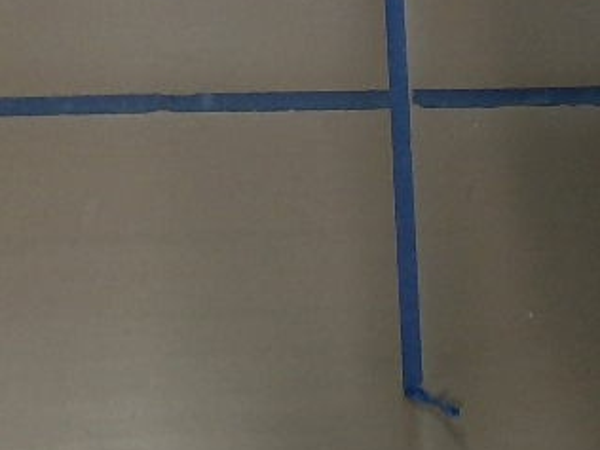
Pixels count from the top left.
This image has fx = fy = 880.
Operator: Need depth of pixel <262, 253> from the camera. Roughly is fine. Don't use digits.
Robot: forty-five centimetres
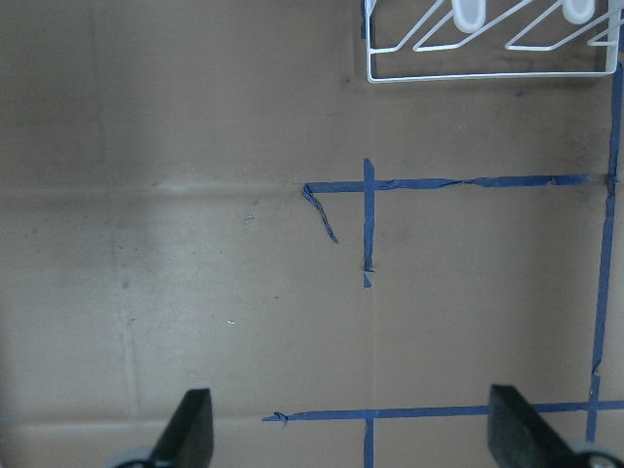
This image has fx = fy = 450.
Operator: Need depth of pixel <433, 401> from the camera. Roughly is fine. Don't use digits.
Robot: forty-eight centimetres
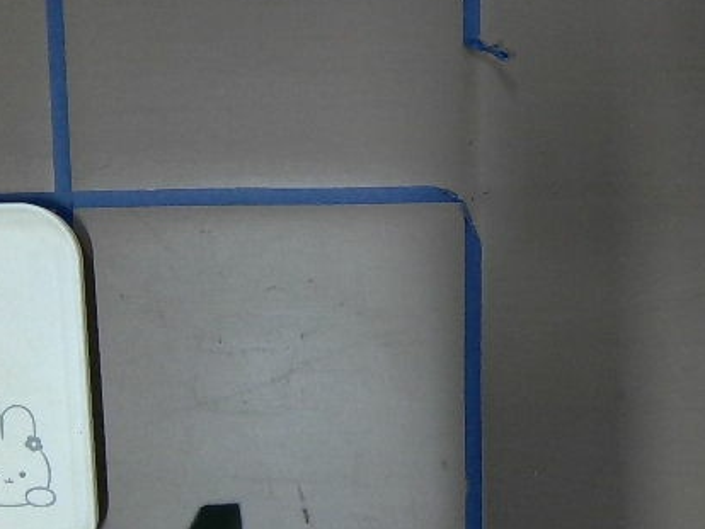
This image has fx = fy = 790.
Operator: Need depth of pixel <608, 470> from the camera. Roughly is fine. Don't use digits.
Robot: forty-seven centimetres
